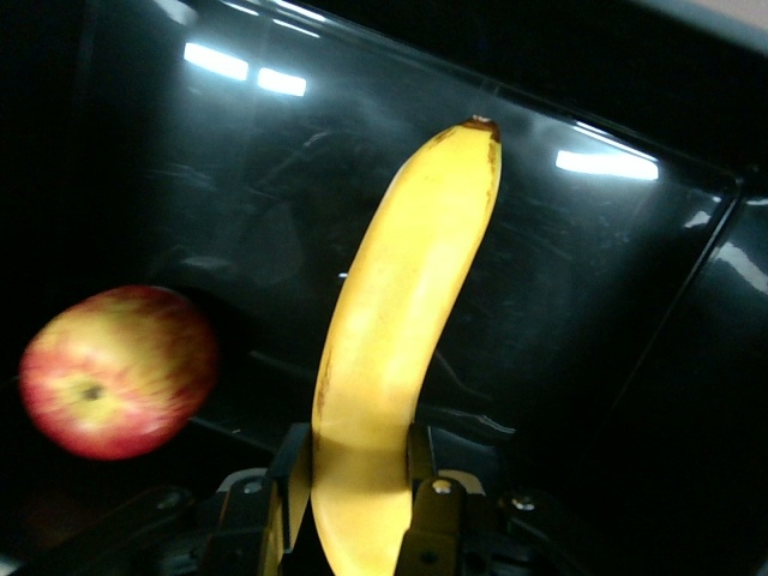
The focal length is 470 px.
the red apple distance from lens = 0.18 m.
